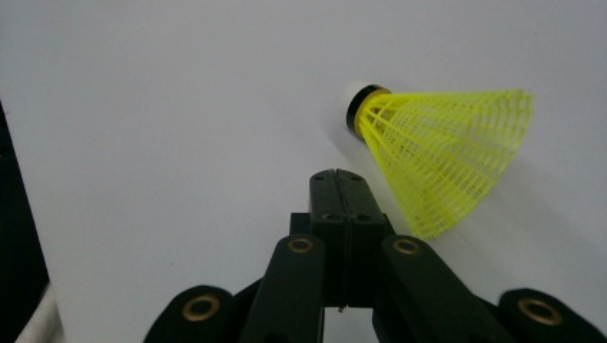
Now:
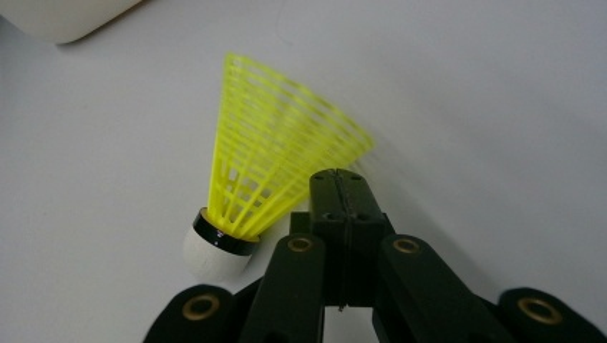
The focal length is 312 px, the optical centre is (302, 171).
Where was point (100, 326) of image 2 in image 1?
[258, 73]
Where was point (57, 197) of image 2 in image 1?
[192, 16]
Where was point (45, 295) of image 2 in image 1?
[203, 65]
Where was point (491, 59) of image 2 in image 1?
out of view
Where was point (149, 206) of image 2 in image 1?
[276, 14]
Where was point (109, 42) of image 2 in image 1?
out of view
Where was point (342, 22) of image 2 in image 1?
out of view
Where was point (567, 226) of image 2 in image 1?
[554, 0]
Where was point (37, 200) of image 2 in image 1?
[173, 19]
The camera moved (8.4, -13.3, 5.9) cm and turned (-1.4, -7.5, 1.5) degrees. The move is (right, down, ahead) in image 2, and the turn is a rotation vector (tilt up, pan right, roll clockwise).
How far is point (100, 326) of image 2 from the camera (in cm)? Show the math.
In image 1: (258, 73)
Lens distortion: small
Without the rotation = (258, 73) rotated by (1.4, 7.5, -1.5) degrees = (296, 66)
Disparity in y = 66 - 326 = -260 px
Pixels from centre = 66 - 171 = -105 px
Depth = (focal length * move down - pixels from centre * move ahead) / disparity = (312 * (-13.3) - (-105) * 5.9) / (-260) = (-4149.6 - (-619.5)) / (-260) = -3530.1 / (-260) = 13.6 cm
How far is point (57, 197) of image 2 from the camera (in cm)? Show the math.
In image 1: (192, 16)
Lens distortion: small
Without the rotation = (192, 16) rotated by (1.4, 7.5, -1.5) degrees = (231, 15)
Disparity in y = 15 - 197 = -182 px
Pixels from centre = 15 - 171 = -156 px
Depth = (focal length * move down - pixels from centre * move ahead) / disparity = (312 * (-13.3) - (-156) * 5.9) / (-182) = (-4149.6 - (-920.4)) / (-182) = -3229.2 / (-182) = 17.7 cm
